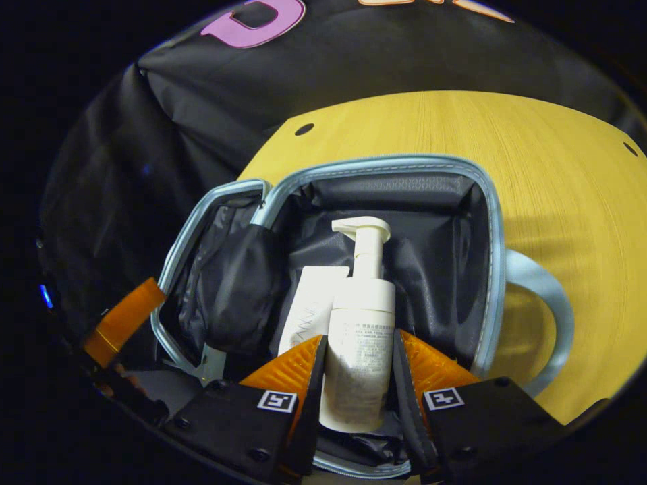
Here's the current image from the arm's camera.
The 3D distance between the spot at pixel x=339, y=244 and the spot at pixel x=347, y=164 comes to 99 mm.
In camera coordinates, the spot at pixel x=307, y=191 has a depth of 262 mm.
The distance separating the spot at pixel x=262, y=376 and the spot at pixel x=472, y=168 is roughly 215 mm.
Along the camera's viewing axis, the spot at pixel x=426, y=325 is 157 mm out.
In camera coordinates, the spot at pixel x=472, y=168 has a depth of 136 mm.
